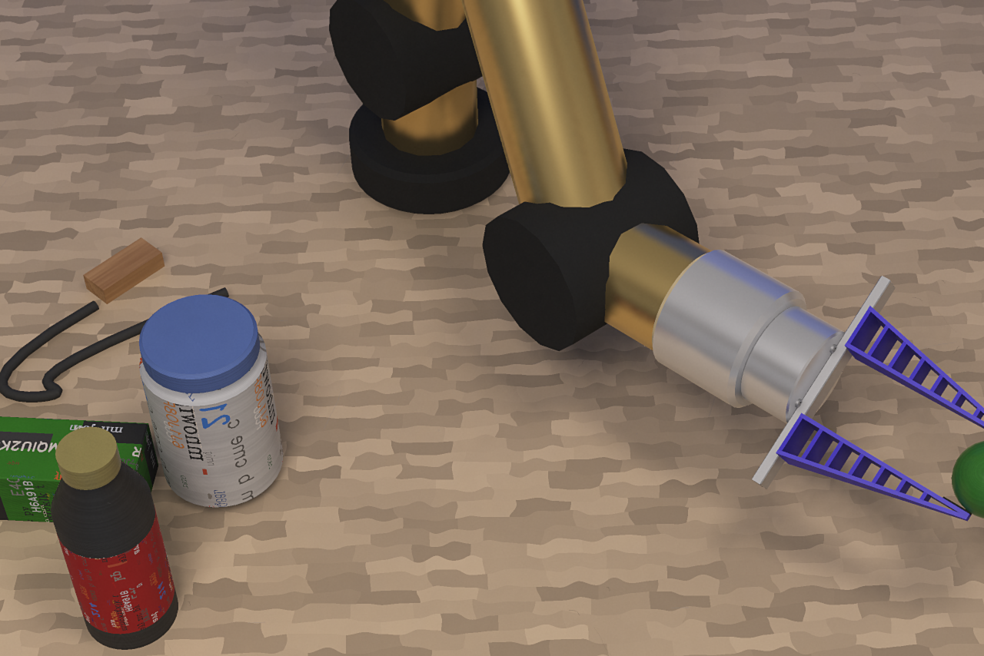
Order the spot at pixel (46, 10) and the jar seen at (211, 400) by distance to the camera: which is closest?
the jar seen at (211, 400)
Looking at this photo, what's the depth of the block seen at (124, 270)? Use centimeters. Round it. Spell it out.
one hundred sixteen centimetres
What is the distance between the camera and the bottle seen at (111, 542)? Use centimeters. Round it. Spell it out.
ninety-one centimetres
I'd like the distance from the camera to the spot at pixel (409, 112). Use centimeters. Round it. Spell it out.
one hundred sixteen centimetres
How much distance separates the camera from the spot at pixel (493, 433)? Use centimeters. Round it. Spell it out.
one hundred seven centimetres
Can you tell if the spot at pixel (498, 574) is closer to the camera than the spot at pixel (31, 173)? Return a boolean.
true
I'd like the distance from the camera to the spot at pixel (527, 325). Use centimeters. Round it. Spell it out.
one hundred four centimetres
